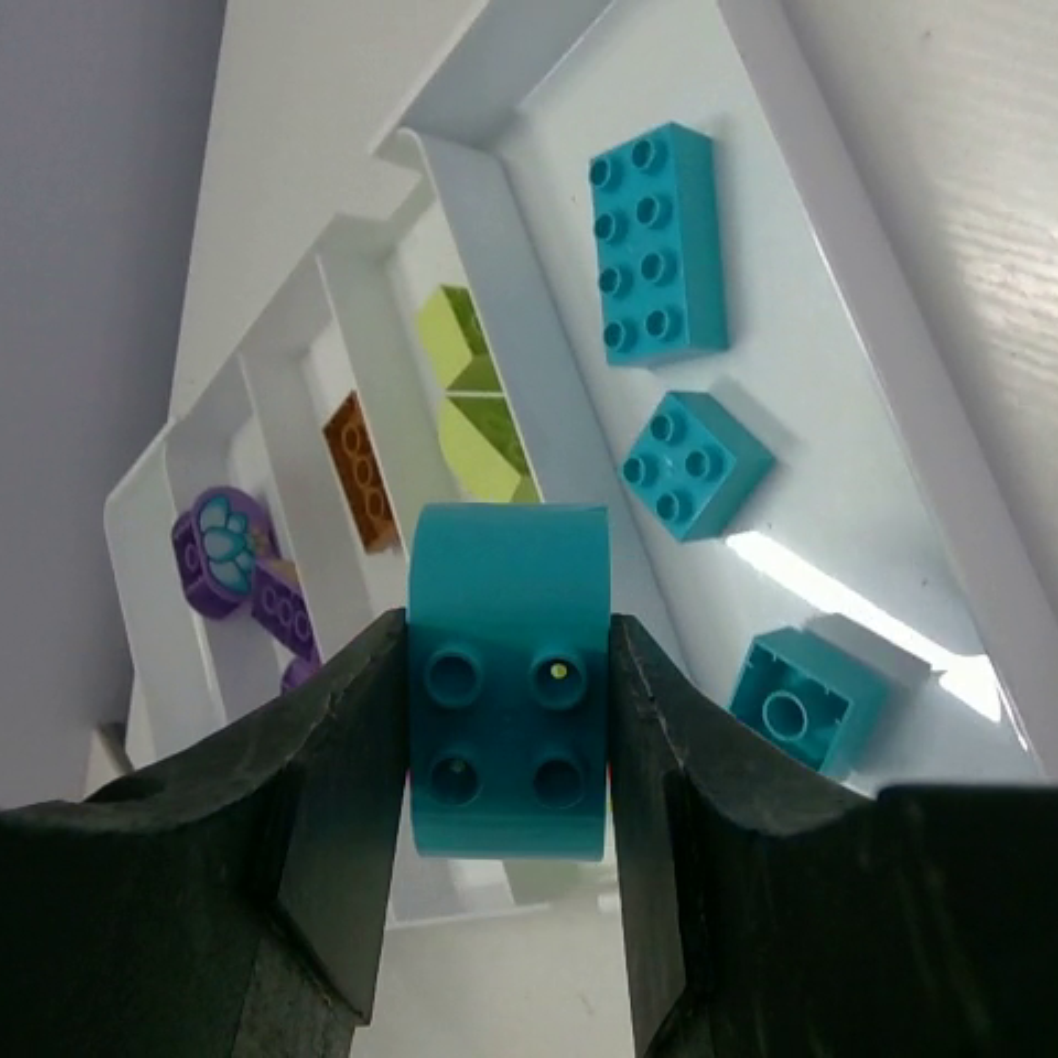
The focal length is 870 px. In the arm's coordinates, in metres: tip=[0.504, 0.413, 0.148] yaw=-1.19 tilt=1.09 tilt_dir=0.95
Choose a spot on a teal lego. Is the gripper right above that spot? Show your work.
Teal lego: pixel (512, 583)
Spot straight below the gripper: (845, 584)
Offset right in the picture ≈ 0.011 m (measured parallel to the ground, though from here the point appears left of the landing spot)
Offset up in the picture ≈ 0.009 m
Picture right, in the arm's axes = (cos(yaw), sin(yaw)) = (cos(-1.19), sin(-1.19)) = (0.372, -0.928)
Picture up, in the arm's axes = (-sin(yaw), cos(yaw)) = (0.928, 0.372)
Move = offset right × picture right + offset up × picture up = 0.011 × (0.372, -0.928) + 0.009 × (0.928, 0.372) = (0.012, -0.007) m
New position = tip + move = (0.504, 0.413) + (0.012, -0.007) = (0.516, 0.406) m
Length of the move = √(0.012² + (-0.007)²) = 0.014 m
Lined up (within 0.02 m)? 0.014 < 0.02, so yes
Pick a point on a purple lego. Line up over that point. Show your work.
Purple lego: pixel (223, 534)
Spot straight below the gripper: (845, 584)
Offset right in the picture ≈ -0.310 m
Offset up in the picture ≈ 0.005 m
Picture right, in the arm's axes = (cos(yaw), sin(yaw)) = (cos(-1.19), sin(-1.19)) = (0.372, -0.928)
Picture up, in the arm's axes = (-sin(yaw), cos(yaw)) = (0.928, 0.372)
Move = offset right × picture right + offset up × picture up = -0.310 × (0.372, -0.928) + 0.005 × (0.928, 0.372) = (-0.111, 0.290) m
New position = tip + move = (0.504, 0.413) + (-0.111, 0.290) = (0.393, 0.703) m
Length of the move = √((-0.111)² + 0.290²) = 0.311 m
Lined up to begin with (within 0.02 m)? 0.311 ≥ 0.02, so no
